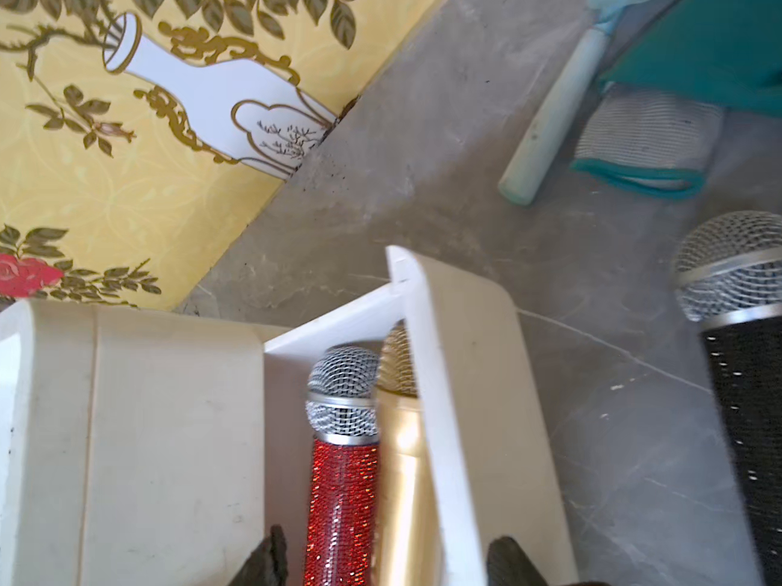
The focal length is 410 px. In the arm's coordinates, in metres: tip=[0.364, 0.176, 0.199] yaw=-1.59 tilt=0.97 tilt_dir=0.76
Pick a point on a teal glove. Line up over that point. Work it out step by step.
Teal glove: pixel (762, 21)
Where the gripper would land: (630, 470)
Gap right in the picture ~ 0.078 m
Gap up in the picture ~ 0.201 m
Picture right, in the arm's axes = (cos(yaw), sin(yaw)) = (cos(-1.59), sin(-1.59)) = (-0.019, -1.000)
Picture up, in the arm's axes = (-sin(yaw), cos(yaw)) = (1.000, -0.019)
Move = gap right * picture right + gap up * picture up = 0.078 * (-0.019, -1.000) + 0.201 * (1.000, -0.019) = (0.200, -0.082) m
New position = tip + move = (0.364, 0.176) + (0.200, -0.082) = (0.564, 0.094) m
Length of the move = sqrt(0.200**2 + (-0.082)**2) = 0.216 m
Lined up to begin with (within 0.02 m)? 0.216 >= 0.02, so no
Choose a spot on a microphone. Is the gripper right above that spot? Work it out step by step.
Microphone: pixel (746, 264)
Where the gripper would land: (630, 470)
Gap right in the picture ~ 0.061 m
Gap up in the picture ~ 0.088 m
Picture right, in the arm's axes = (cos(yaw), sin(yaw)) = (cos(-1.59), sin(-1.59)) = (-0.019, -1.000)
Picture up, in the arm's axes = (-sin(yaw), cos(yaw)) = (1.000, -0.019)
Move = gap right * picture right + gap up * picture up = 0.061 * (-0.019, -1.000) + 0.088 * (1.000, -0.019) = (0.087, -0.063) m
New position = tip + move = (0.364, 0.176) + (0.087, -0.063) = (0.451, 0.113) m
Length of the move = sqrt(0.087**2 + (-0.063)**2) = 0.107 m
Lined up (within 0.02 m)? 0.107 >= 0.02, so no
